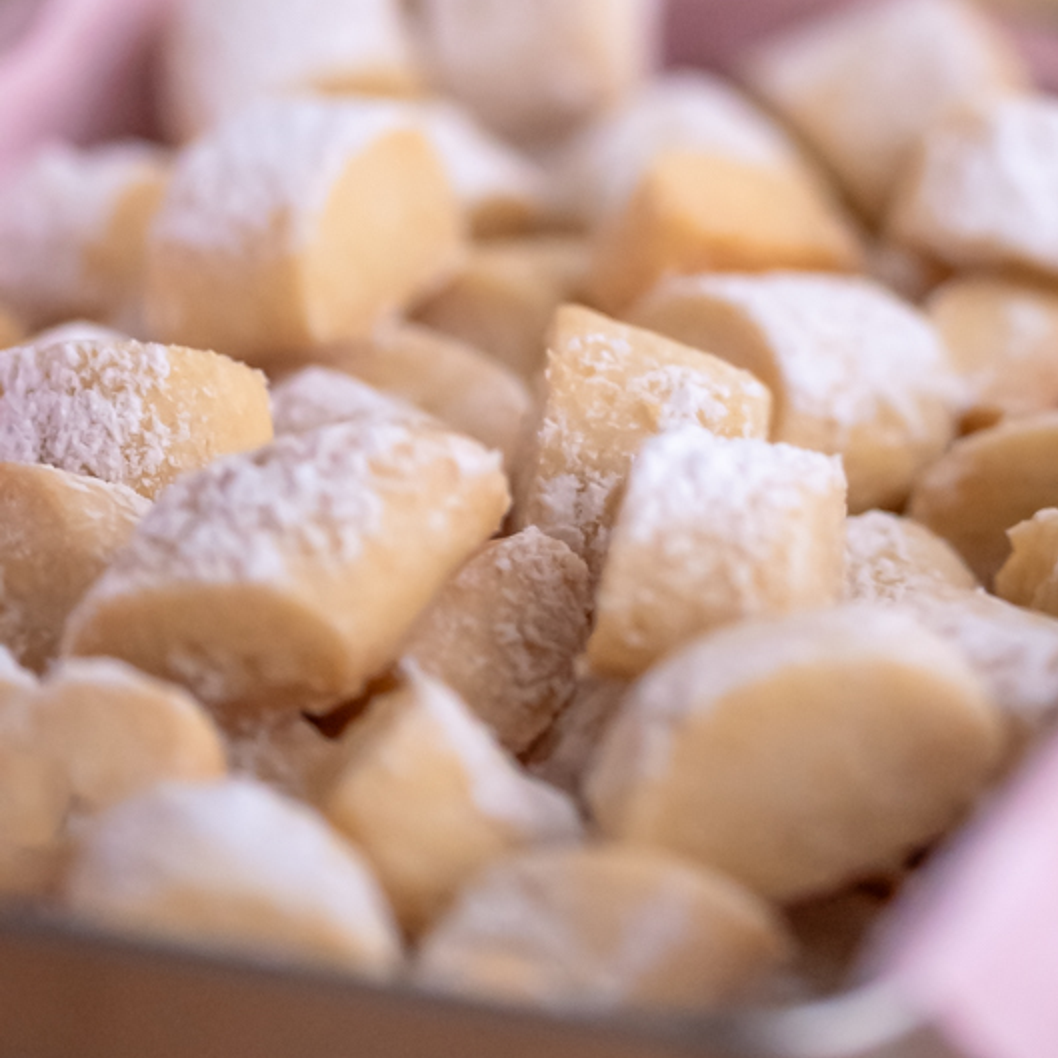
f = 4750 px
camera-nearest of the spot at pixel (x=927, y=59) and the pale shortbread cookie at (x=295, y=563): pale shortbread cookie at (x=295, y=563)
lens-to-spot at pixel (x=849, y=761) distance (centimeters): 34.4
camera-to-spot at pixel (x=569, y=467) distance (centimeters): 38.0
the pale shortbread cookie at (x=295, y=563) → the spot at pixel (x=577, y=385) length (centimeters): 3.6
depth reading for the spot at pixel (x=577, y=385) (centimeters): 38.3
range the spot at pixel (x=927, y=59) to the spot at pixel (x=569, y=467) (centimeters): 7.5
